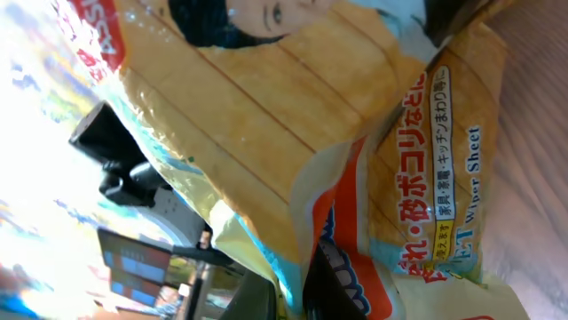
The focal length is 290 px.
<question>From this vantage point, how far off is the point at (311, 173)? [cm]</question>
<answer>6.9 centimetres</answer>
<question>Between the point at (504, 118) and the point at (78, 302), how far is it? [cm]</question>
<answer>347.6 centimetres</answer>
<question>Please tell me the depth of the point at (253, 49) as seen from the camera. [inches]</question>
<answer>2.6 inches</answer>
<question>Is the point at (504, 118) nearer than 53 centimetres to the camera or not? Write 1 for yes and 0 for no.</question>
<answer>1</answer>
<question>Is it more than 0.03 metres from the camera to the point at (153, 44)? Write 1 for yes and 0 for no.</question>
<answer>1</answer>
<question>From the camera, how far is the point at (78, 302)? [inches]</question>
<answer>104.8 inches</answer>
